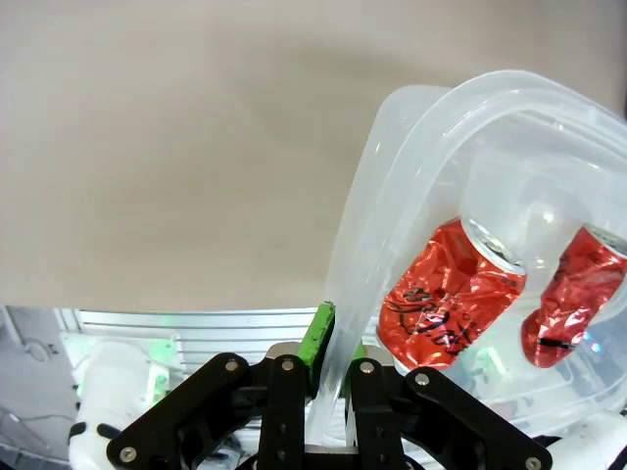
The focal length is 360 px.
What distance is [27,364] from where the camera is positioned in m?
1.493

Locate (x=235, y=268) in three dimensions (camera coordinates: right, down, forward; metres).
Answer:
(-0.080, 0.030, 0.360)

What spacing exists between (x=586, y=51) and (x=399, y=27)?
255 mm

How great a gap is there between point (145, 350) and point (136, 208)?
0.376 metres

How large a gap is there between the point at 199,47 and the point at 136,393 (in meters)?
0.532

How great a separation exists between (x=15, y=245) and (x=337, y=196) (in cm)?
36.8

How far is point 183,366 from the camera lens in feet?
2.017

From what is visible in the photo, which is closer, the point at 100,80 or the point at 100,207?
the point at 100,80

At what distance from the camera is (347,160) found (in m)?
0.322

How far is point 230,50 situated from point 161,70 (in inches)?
2.42

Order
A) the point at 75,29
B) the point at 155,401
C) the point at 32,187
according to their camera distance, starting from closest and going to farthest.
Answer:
the point at 75,29, the point at 32,187, the point at 155,401

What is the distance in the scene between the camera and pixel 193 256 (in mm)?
345

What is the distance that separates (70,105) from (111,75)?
0.165 feet

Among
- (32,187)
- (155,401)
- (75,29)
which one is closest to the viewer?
(75,29)

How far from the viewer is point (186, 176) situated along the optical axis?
0.306 meters

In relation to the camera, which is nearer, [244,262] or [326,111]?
[326,111]

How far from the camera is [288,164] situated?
315 mm

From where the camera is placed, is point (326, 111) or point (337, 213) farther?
point (337, 213)

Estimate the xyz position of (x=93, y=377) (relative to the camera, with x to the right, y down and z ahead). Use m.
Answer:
(-0.380, 0.238, 0.500)

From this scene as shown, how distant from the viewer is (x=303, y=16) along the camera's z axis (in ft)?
0.834

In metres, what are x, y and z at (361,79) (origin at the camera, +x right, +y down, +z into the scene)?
(0.042, -0.140, 0.288)

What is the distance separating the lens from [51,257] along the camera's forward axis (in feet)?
1.044

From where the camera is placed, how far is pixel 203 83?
10.60 inches
